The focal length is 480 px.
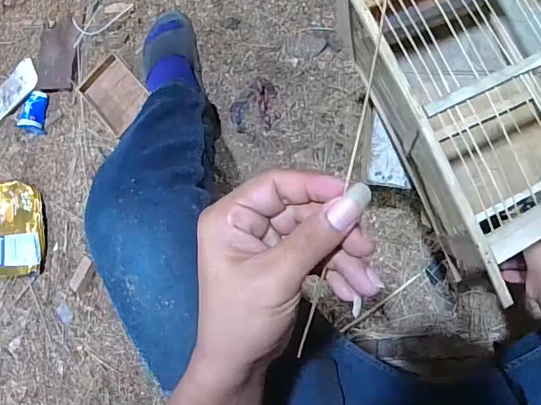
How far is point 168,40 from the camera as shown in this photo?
901mm

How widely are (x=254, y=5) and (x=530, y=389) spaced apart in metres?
0.823

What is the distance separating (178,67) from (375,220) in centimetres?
47.3

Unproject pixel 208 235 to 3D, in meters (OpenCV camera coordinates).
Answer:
(-0.034, 0.018, 0.265)

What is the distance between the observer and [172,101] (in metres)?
0.730

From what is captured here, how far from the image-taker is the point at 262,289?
250 mm

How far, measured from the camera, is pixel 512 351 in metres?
0.494

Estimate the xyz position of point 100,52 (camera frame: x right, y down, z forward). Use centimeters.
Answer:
(-37.3, -32.2, 95.4)

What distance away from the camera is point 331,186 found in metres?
0.257

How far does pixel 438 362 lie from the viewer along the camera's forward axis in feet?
1.935

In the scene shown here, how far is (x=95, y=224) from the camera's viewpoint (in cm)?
44.7

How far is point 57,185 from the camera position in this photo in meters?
1.014

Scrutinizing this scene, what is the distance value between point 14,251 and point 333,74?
0.825m

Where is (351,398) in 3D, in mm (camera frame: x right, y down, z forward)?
(82, 208, 471)

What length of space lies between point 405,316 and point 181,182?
0.493m

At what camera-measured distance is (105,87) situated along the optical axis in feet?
3.116

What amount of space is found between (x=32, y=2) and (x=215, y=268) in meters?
1.065

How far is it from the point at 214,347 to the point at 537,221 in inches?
11.51
